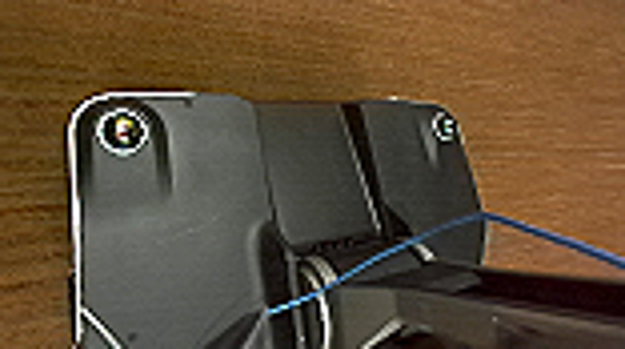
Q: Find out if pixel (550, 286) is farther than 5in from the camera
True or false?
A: True.
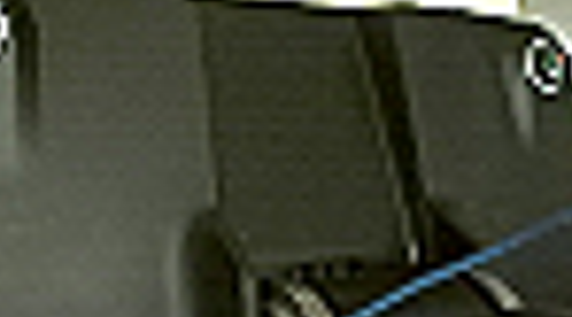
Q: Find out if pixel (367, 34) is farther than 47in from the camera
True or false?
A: False.
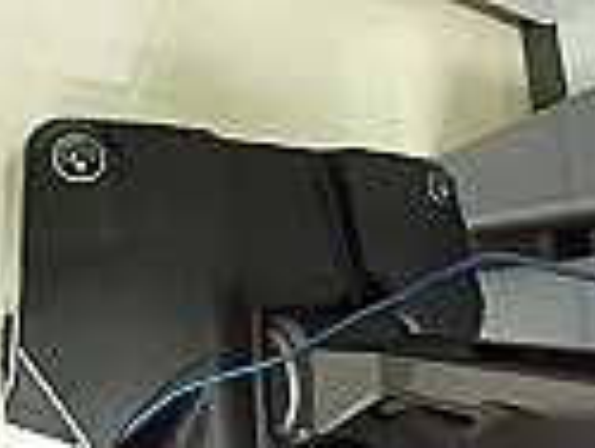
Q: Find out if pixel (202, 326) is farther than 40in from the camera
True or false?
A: False.
